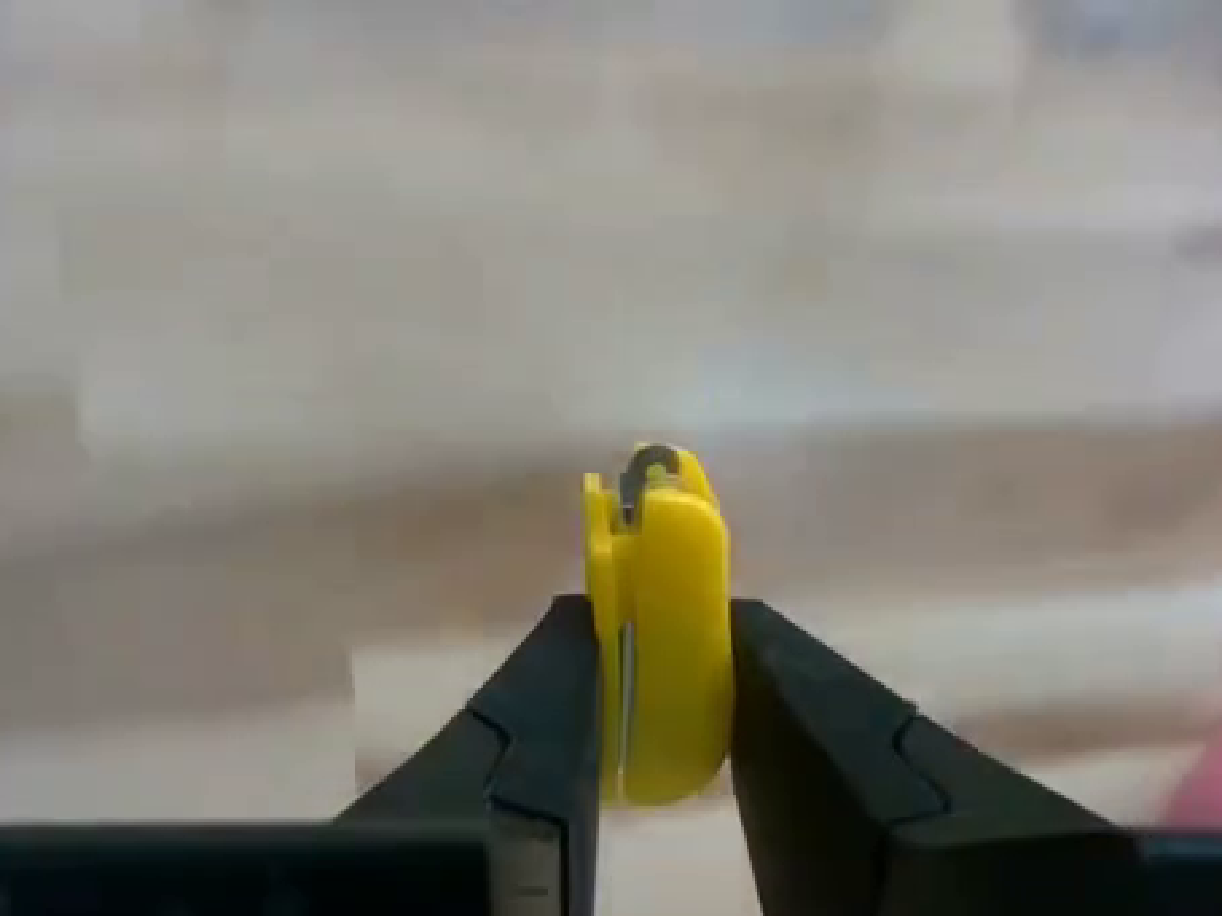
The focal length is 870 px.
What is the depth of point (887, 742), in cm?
6.8
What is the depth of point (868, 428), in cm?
20.6
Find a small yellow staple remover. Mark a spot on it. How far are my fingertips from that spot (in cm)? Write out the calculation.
Where the fingertips would meet: at (655, 643), depth ≈ 11.0 cm
Small yellow staple remover: at (651, 624), depth ≈ 8.9 cm
Forward = object depth - fingertip depth = 8.9 - 11.0 = -2.1 cm
Right of the fingertips ≈ -0.2 cm
Down from the fingertips ≈ -0.5 cm
Distance = √(forward² + right² + down²) = √((-2.1)² + (-0.2)² + (-0.5)²) = 2.2 cm
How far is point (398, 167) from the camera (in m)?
0.17
